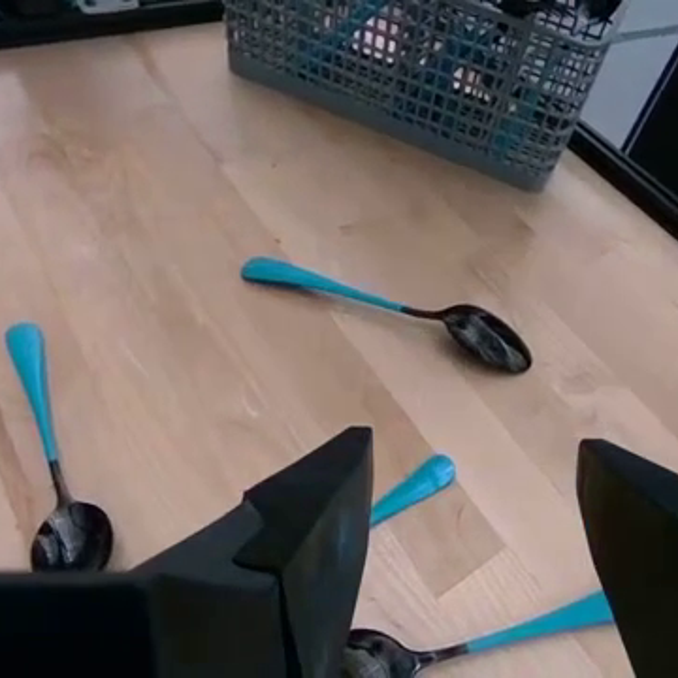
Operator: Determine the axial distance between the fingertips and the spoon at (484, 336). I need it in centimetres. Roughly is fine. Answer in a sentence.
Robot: In the pointing direction, the distance still to close between the jaws and the spoon at (484, 336) is 27cm.
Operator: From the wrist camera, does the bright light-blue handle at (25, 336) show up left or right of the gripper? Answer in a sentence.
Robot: To center on the bright light-blue handle at (25, 336), the arm must translate left.
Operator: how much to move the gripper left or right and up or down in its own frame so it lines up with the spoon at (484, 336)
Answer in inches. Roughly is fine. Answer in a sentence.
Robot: The sideways and vertical offset from the gripper's axis to the spoon at (484, 336) is 1in to the right and 3in down.
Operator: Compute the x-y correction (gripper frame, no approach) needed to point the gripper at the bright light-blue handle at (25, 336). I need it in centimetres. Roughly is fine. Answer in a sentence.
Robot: To center the bright light-blue handle at (25, 336) on the tool axis, the gripper moves 24cm to the left and 6cm down.
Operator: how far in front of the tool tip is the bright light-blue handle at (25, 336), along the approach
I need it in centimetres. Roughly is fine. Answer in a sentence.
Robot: The forward offset of the bright light-blue handle at (25, 336) from the gripper's fingertips along the tool axis is 23cm.
